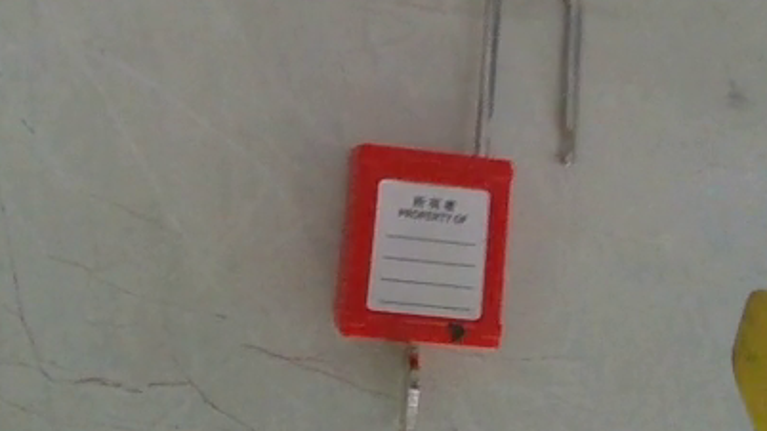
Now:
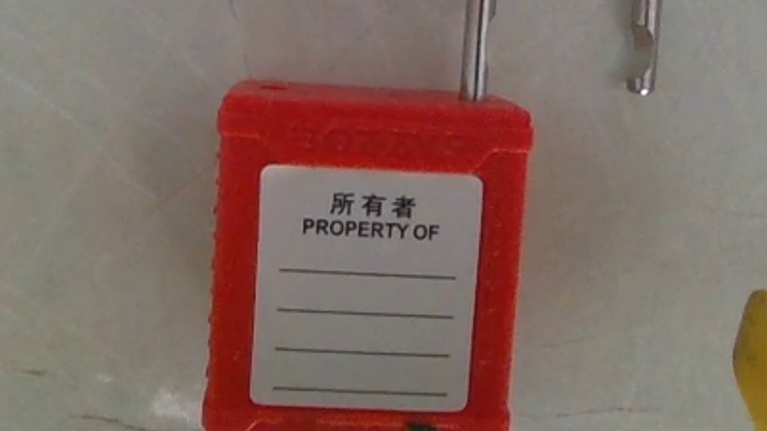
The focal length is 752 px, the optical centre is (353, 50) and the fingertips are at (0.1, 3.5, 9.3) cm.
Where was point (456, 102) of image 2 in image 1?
[475, 155]
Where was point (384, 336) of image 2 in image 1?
[438, 275]
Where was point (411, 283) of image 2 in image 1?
[452, 246]
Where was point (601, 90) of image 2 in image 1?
[546, 162]
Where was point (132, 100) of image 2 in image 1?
[292, 156]
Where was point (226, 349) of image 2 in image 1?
[355, 278]
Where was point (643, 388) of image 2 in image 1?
[573, 345]
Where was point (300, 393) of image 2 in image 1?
[393, 305]
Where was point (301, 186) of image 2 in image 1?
[398, 191]
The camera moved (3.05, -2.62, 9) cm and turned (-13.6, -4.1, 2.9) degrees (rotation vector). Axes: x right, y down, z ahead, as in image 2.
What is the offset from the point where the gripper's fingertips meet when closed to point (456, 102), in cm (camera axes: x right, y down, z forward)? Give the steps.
Match in image 1: (475, 155)
Lens distortion: small
Corrected for the turn = (475, 155) rotated by (13.6, 4.1, -2.9) degrees = (531, -32)
Parallax in y = -32 - 102 = -134 px
Pixels from centre = -32 - 50 = -82 px
Depth = (focal length · move down - pixels from centre · move ahead) / parallax = (752 · (-2.62) - (-82) · 9) / (-134) = (-1970.24 - (-738)) / (-134) = -1232.24 / (-134) = 9.2 cm
Right of the camera = (x - centre x) · depth / focal length = (456 - 353) · 9.2 / 752 = 1.3 cm
Down from the camera = (y - centre y) · depth / focal length = (102 - 50) · 9.2 / 752 = 0.6 cm
From the fingertips = (right, down, depth) - fingertips = (1.3, 0.6, 9.2) - (0.1, 3.5, 9.3) = (1.2, -2.9, -0.1) cm
Is that point where the fingertips would close? no
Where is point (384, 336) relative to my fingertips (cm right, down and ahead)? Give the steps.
Match in image 1: (438, 275)
Lens distortion: small
Corrected for the turn = (438, 275) rotated by (13.6, 4.1, -2.9) degrees = (495, 86)
Parallax in y = 86 - 336 = -250 px
Pixels from centre = 86 - 50 = 36 px
Depth = (focal length · move down - pixels from centre · move ahead) / parallax = (752 · (-2.62) - 36 · 9) / (-250) = (-1970.24 - 324) / (-250) = -2294.24 / (-250) = 9.2 cm
Right of the camera = (x - centre x) · depth / focal length = (384 - 353) · 9.2 / 752 = 0.4 cm
Down from the camera = (y - centre y) · depth / focal length = (336 - 50) · 9.2 / 752 = 3.5 cm
From the fingertips = (right, down, depth) - fingertips = (0.4, 3.5, 9.2) - (0.1, 3.5, 9.3) = (0.3, 0.0, -0.1) cm
Is that point where the fingertips would close? yes
